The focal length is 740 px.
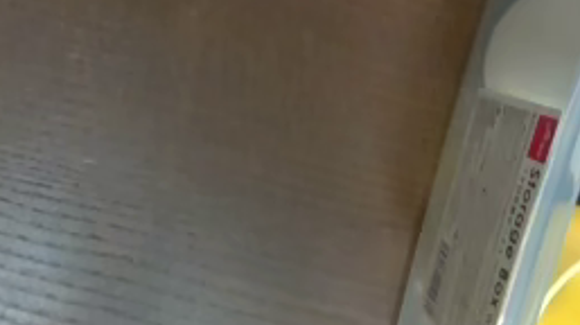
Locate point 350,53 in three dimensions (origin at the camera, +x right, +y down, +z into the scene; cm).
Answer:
(2.1, -3.9, 27.0)

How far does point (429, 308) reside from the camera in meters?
0.262

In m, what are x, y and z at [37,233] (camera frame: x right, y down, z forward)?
(-0.093, 0.026, 0.260)

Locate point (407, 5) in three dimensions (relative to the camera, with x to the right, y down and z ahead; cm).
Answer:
(4.0, -5.5, 27.0)

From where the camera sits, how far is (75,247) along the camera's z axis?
26.4 cm

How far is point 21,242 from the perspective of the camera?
0.849 feet

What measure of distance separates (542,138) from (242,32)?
0.360 feet

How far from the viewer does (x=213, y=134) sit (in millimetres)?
265

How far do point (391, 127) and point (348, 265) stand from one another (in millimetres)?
55

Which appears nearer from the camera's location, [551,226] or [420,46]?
[551,226]

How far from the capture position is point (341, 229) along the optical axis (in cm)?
28.3

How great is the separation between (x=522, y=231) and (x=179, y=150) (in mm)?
123

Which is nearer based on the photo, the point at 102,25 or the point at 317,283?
the point at 102,25

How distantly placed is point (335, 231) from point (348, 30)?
0.075 meters

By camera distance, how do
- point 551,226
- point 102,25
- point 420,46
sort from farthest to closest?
point 420,46 > point 102,25 > point 551,226

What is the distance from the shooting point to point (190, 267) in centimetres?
27.4

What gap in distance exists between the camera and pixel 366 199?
0.928ft

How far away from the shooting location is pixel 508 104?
229mm

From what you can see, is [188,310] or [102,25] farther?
[188,310]

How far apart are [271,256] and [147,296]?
50mm

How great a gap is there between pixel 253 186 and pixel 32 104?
0.278ft

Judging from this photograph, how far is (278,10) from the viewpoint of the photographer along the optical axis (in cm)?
26.1

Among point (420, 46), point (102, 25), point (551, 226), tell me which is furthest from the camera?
point (420, 46)
